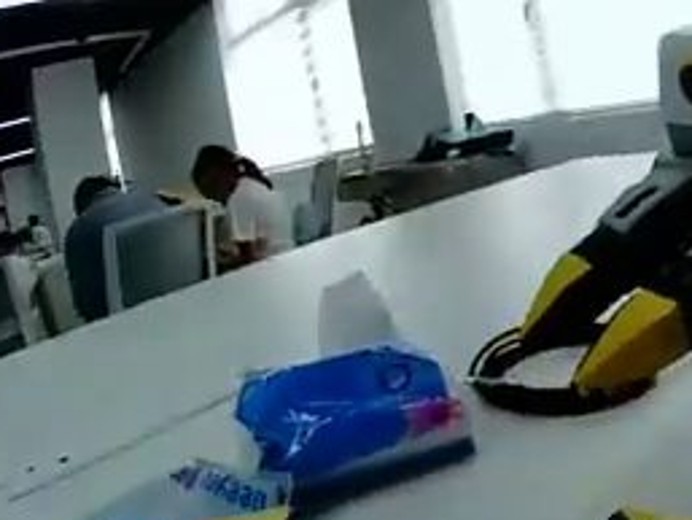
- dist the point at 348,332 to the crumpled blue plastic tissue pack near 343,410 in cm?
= 5.5
